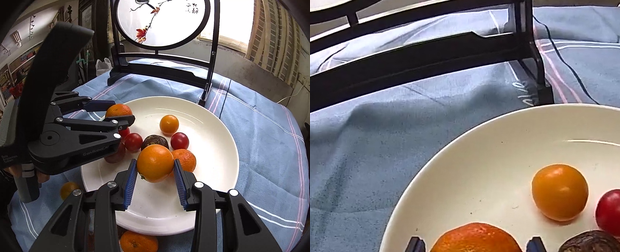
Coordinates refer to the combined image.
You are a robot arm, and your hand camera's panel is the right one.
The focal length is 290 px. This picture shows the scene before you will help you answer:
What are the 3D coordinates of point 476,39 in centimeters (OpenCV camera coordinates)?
(1.2, -9.4, 30.4)

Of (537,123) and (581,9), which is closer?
(537,123)

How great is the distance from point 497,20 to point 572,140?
0.983 ft

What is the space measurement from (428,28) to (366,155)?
28.5cm

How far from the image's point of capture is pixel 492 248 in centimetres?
10.2

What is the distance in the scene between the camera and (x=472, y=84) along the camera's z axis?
1.117 feet

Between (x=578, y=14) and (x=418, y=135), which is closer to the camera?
(x=418, y=135)

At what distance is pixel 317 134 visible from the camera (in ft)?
1.000

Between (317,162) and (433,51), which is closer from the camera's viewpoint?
(317,162)

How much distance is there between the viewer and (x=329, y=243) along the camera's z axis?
0.647 feet

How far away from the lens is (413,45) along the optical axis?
0.983 feet

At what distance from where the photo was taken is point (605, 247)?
0.440 ft

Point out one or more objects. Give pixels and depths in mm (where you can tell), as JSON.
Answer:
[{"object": "yellow-orange fruit", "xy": [559, 192], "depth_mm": 165}, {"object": "thin cable", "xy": [563, 61]}, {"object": "white plate", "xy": [573, 137], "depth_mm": 222}]

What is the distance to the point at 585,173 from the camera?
8.04 inches

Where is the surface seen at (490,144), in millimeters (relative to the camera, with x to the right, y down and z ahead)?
(19, 14, 217)

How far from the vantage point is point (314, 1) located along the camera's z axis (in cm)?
24.2

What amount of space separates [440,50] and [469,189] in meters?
0.165

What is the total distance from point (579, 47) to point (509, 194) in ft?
0.904
